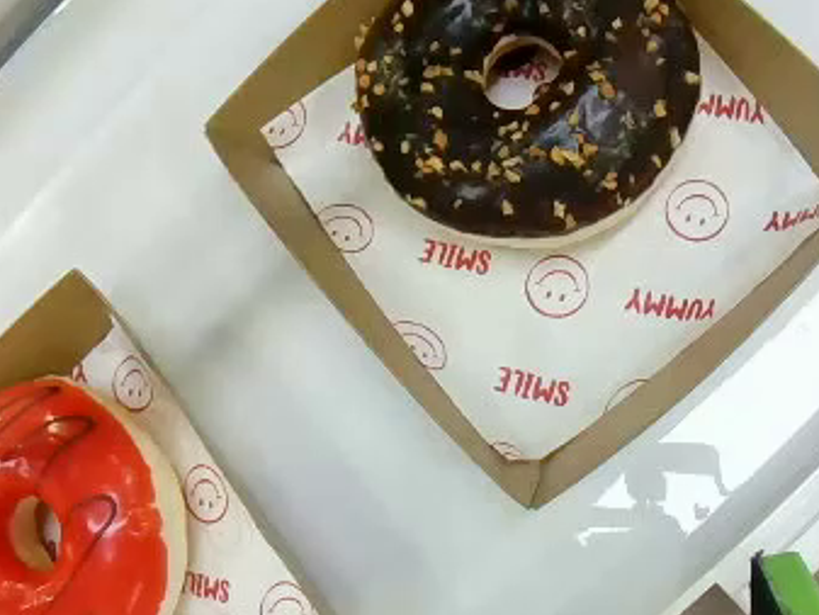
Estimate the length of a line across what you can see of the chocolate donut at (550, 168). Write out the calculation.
Physical size ≈ 9.3 cm
Edges: (357, 93), (697, 76)
Size in pixels = √((697 − 357)² + (93 − 76)²) = 340 px
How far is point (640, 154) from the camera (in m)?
0.215
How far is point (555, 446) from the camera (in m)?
0.236
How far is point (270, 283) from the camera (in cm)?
26.1
